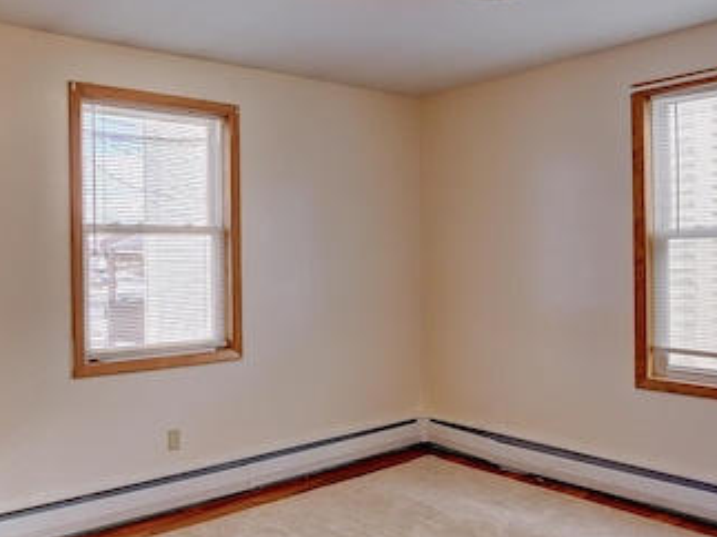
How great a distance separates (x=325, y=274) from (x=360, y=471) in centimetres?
127

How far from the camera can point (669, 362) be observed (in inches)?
152

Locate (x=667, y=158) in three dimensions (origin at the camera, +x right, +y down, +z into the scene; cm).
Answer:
(158, -58, 384)

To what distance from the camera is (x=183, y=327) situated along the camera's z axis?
3639 millimetres

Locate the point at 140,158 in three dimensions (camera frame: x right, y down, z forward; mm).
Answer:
(-1181, -594, 3424)

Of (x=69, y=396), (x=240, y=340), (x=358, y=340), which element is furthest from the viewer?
(x=358, y=340)

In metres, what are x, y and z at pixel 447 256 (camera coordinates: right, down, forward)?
(0.58, -0.08, 4.80)

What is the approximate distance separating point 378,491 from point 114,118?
2537 millimetres

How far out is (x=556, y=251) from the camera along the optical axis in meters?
4.22

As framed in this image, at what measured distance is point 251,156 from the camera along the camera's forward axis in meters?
3.90

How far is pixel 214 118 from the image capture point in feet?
12.3

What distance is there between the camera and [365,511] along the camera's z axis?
3526 millimetres

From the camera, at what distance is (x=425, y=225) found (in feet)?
16.2

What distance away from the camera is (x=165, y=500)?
3.41 m

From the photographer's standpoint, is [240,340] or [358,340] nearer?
[240,340]

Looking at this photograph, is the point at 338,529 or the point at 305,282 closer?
the point at 338,529

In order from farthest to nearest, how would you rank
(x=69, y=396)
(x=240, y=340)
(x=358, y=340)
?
(x=358, y=340), (x=240, y=340), (x=69, y=396)

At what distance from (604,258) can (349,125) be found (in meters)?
1.75

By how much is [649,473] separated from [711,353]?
70 cm

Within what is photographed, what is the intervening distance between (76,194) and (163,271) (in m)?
0.66

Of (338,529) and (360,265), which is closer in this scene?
(338,529)

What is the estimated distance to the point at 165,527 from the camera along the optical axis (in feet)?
10.6

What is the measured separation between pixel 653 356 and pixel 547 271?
28.9 inches
